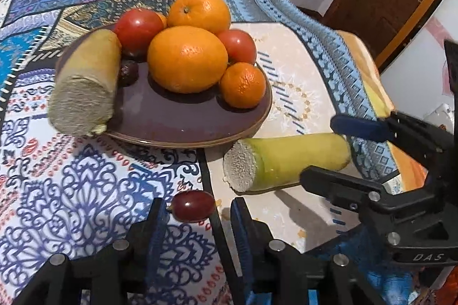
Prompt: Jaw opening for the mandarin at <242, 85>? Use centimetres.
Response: 3.6 cm

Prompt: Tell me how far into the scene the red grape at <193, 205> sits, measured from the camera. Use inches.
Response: 4.7 in

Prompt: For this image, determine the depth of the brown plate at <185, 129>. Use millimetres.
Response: 148 mm

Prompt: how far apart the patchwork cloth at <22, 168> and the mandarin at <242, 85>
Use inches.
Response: 6.9 in

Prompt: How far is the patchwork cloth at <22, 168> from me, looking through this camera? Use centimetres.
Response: 11.7 cm

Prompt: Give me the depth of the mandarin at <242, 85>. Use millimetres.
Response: 158 mm

